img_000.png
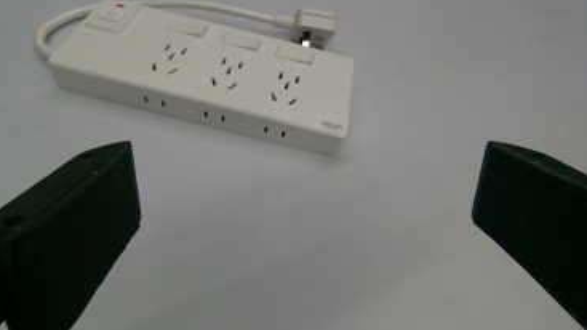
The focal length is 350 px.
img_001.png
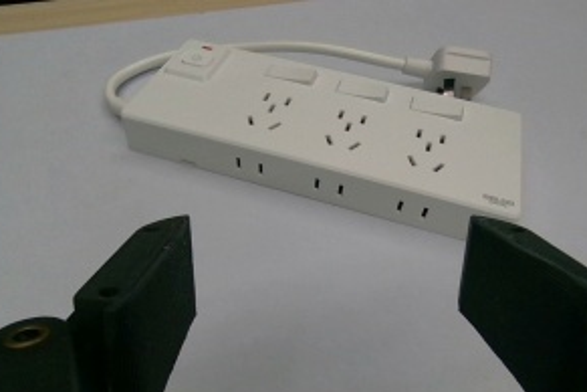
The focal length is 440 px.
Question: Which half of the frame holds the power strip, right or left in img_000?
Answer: Left.

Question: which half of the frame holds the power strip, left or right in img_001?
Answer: Right.

